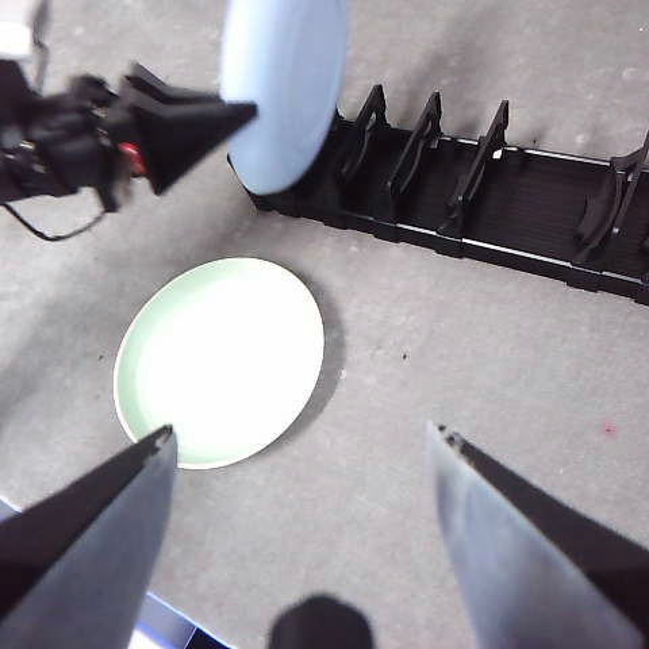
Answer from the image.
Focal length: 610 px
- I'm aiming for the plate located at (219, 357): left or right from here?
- left
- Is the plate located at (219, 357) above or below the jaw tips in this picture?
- above
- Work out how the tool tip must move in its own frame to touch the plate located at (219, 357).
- left by 8.7 cm, down by 16.1 cm, forward by 40.7 cm
